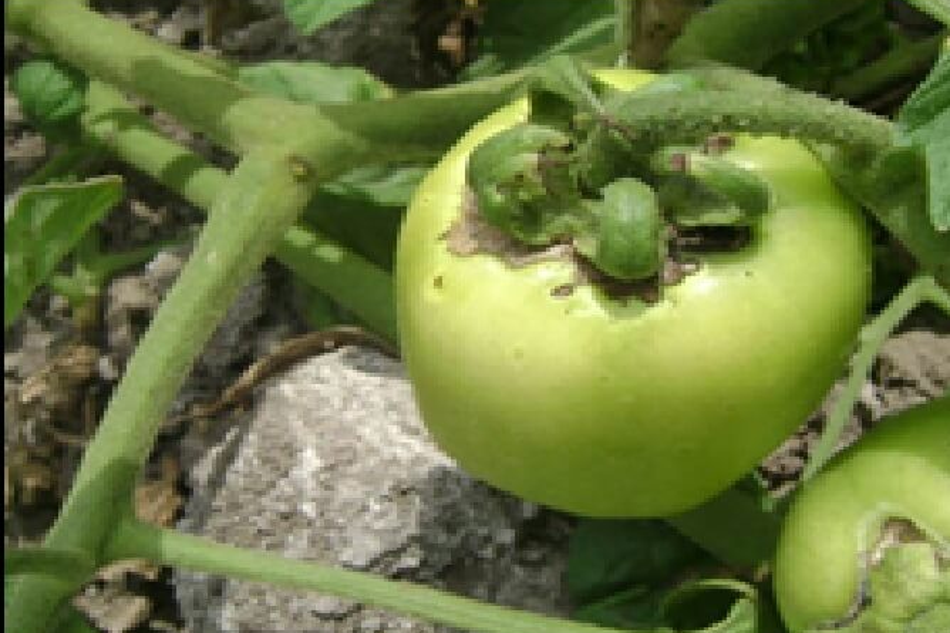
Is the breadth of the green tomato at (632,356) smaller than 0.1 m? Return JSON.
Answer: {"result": true}
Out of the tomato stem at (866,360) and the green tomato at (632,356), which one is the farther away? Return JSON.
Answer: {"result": "tomato stem"}
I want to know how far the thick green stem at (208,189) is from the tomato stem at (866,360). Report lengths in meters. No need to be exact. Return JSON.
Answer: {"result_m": 0.11}
